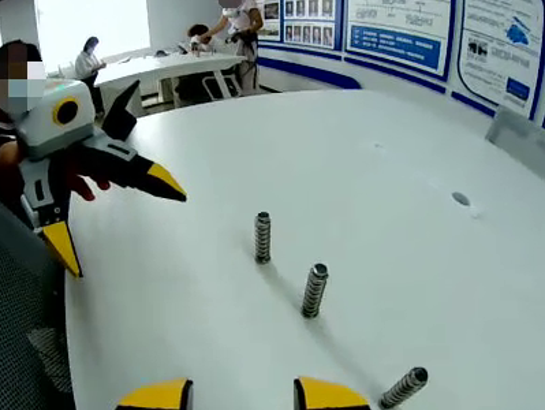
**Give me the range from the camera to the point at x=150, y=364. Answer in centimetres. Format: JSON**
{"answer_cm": 19.4}

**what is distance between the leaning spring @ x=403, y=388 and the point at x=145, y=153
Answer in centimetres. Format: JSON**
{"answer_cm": 55.2}

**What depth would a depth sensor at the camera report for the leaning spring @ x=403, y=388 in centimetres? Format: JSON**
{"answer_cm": 14.8}

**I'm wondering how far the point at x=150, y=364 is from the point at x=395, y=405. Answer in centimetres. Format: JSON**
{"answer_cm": 19.8}

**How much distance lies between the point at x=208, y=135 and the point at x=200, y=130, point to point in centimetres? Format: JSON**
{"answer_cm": 4.3}

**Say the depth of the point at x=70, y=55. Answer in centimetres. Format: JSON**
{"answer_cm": 301.1}

